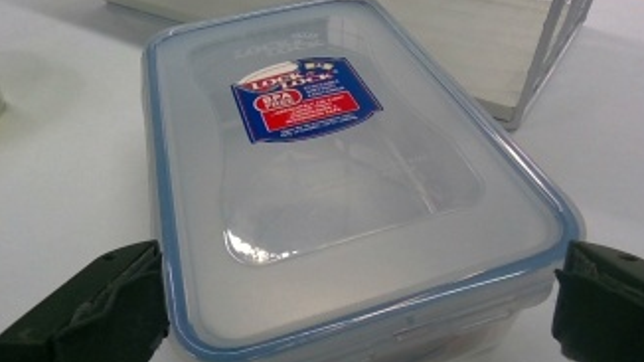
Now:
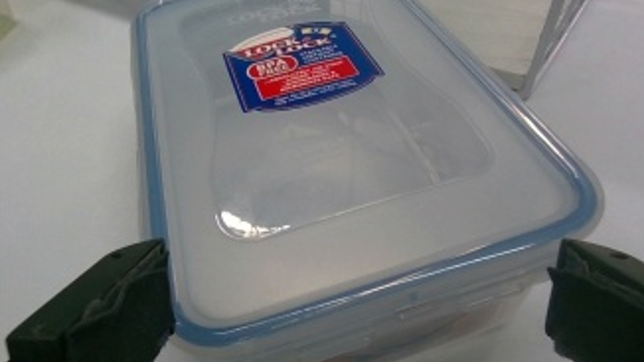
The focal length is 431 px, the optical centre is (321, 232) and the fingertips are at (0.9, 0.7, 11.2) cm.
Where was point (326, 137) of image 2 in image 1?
[329, 167]
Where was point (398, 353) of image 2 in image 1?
out of view
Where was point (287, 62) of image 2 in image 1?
[292, 95]
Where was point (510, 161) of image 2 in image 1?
[499, 193]
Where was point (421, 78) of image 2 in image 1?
[417, 113]
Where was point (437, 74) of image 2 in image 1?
[432, 110]
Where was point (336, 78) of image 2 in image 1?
[338, 111]
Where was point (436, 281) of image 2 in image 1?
[432, 306]
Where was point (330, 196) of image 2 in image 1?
[333, 224]
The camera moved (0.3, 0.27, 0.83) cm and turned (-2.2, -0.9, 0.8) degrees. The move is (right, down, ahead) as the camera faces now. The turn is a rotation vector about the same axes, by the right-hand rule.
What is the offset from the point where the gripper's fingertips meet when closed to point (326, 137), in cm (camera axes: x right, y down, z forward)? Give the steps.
Match in image 1: (329, 167)
Lens distortion: small
With the camera's turn undone = (329, 167) rotated by (2.2, 0.9, -0.8) degrees = (335, 150)
Disparity in y = 150 - 137 = 13 px
Pixels from centre = 150 - 232 = -82 px
Depth = (focal length * move down - pixels from centre * move ahead) / disparity = (431 * 0.27 - (-82) * 0.83) / 13 = (116.37 - (-68.06)) / 13 = 184.43 / 13 = 14.2 cm
Right of the camera = (x - centre x) * depth / focal length = (326 - 321) * 14.2 / 431 = 0.2 cm
Down from the camera = (y - centre y) * depth / focal length = (137 - 232) * 14.2 / 431 = -3.1 cm
Offset = (right, down, depth) - fingertips = (0.2, -3.1, 14.2) - (0.9, 0.7, 11.2) = (-0.7, -3.8, 3.0) cm
Is that point where the fingertips would close? no
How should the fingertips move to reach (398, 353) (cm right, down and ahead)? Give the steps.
Match in image 1: out of view, so can't triangulate
Estimated depth ~ 15.7 cm
Right of the camera = (x - centre x) * depth / focal length = (398 - 321) * 15.7 / 431 = 2.8 cm
Down from the camera = (y - centre y) * depth / focal length = (353 - 232) * 15.7 / 431 = 4.4 cm
Offset = (right, down, depth) - fingertips = (2.8, 4.4, 15.7) - (0.9, 0.7, 11.2) = (1.9, 3.7, 4.5) cm
Is that point where the fingertips would close? no
